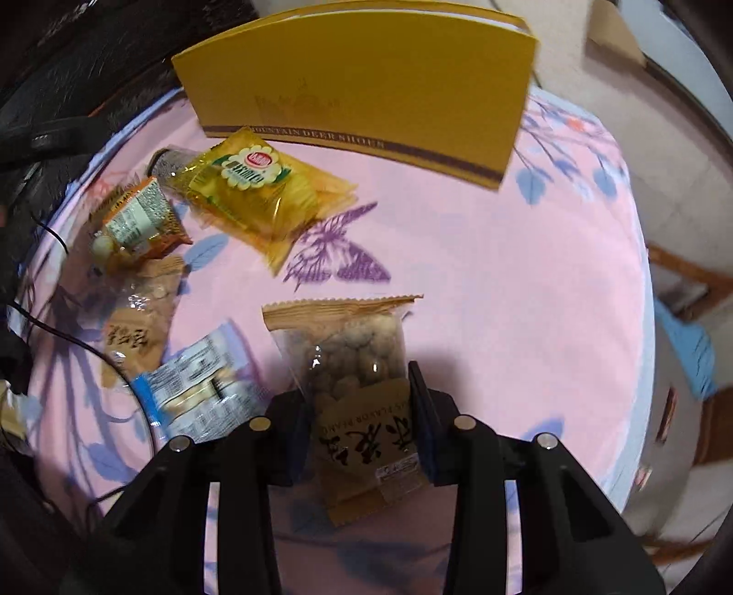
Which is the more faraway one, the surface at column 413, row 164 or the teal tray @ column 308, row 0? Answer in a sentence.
This image doesn't seem to have a teal tray in it.
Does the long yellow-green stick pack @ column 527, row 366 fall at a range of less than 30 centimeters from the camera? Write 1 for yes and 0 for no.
No long yellow-green stick pack in view, so I can't say.
Any box in view? Write 1 for yes and 0 for no.
1
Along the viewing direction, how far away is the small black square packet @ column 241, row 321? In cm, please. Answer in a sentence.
No small black square packet in view, so I can't say.
